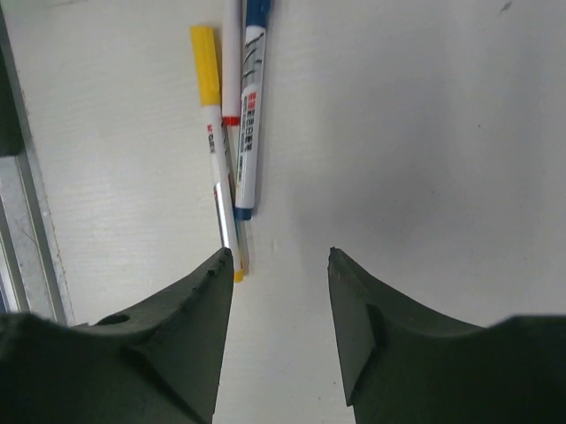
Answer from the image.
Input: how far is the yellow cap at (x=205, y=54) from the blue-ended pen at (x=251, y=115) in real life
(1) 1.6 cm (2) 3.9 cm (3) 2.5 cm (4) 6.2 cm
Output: 2
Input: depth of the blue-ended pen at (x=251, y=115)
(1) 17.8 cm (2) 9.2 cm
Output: 1
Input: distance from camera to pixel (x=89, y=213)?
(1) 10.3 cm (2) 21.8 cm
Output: 2
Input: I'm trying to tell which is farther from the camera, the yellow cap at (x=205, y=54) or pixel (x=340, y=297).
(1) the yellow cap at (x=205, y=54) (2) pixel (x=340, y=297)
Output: 1
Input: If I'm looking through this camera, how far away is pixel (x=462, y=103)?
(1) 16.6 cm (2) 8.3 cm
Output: 1
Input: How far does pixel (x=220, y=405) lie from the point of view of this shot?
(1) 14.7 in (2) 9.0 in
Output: 2
